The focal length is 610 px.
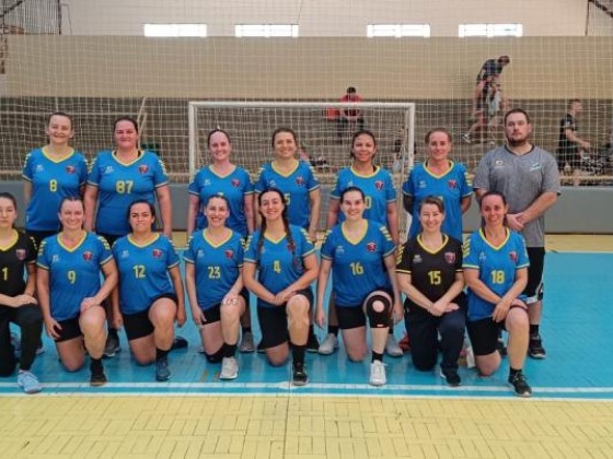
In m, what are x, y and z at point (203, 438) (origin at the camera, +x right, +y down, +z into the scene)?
(-0.54, 1.09, 3.20)

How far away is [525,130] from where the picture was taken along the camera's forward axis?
4354 mm

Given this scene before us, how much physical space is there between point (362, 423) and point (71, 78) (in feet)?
40.3

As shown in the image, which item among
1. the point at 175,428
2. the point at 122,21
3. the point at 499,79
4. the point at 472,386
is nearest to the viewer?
the point at 175,428

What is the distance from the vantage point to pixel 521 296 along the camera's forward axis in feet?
14.1

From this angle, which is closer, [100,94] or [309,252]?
[309,252]

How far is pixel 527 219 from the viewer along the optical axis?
438 cm

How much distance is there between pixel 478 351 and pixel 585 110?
35.2 ft

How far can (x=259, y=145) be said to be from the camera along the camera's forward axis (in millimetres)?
12837

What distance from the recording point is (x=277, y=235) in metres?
4.23

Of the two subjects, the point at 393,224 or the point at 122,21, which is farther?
the point at 122,21

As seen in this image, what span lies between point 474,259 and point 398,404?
3.49 feet

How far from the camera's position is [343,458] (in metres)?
3.02

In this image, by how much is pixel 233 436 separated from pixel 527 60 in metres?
12.4

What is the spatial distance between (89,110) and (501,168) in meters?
11.2

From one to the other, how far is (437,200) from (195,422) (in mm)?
2027

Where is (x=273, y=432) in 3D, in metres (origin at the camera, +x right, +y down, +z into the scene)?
(-0.18, 1.08, 3.28)

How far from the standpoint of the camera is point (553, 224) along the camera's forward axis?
34.1 feet

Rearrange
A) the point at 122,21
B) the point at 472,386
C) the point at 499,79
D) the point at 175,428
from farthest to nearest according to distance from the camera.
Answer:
1. the point at 122,21
2. the point at 499,79
3. the point at 472,386
4. the point at 175,428

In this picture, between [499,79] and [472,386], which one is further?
[499,79]

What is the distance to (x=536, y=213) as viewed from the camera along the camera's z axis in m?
4.38

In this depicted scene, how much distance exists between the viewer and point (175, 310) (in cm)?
411

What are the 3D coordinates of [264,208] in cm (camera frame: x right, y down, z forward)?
(-28, -14, 413)
